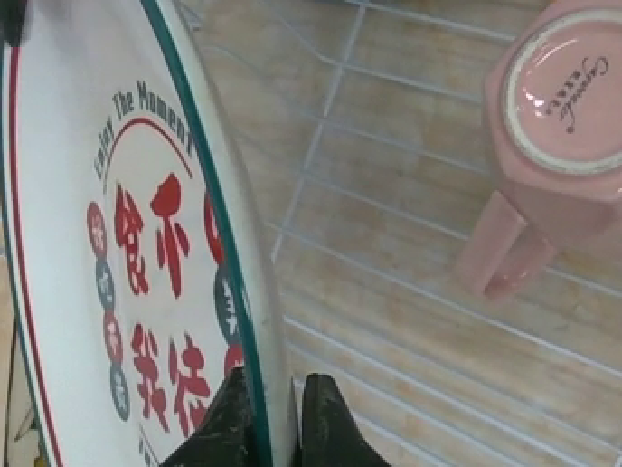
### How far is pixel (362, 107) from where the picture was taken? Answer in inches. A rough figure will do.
It's 17 inches away.

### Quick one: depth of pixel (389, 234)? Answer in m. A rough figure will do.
Somewhere near 0.40 meters.

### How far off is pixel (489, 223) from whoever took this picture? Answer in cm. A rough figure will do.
Around 27 centimeters.

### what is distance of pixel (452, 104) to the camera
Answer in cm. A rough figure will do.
It's roughly 39 centimeters from the lens.

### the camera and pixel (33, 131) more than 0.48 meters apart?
No.

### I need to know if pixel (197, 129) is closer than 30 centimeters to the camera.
Yes.

